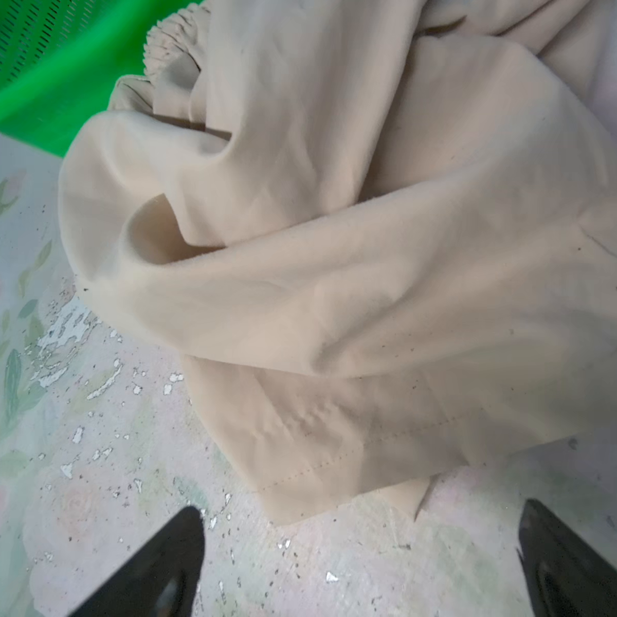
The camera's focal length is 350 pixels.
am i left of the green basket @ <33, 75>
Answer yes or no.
No.

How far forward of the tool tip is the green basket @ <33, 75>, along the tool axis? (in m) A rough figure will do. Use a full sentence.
The forward distance from the fingertips along the tool axis to the green basket @ <33, 75> is 0.21 m.

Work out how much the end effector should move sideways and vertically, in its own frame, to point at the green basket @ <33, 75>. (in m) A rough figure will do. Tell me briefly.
Move the gripper 0.21 m left and 0.12 m up.

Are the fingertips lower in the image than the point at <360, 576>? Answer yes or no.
No.

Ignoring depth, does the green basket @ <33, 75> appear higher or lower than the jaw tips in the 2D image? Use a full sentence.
The green basket @ <33, 75> is higher in the 2D image.

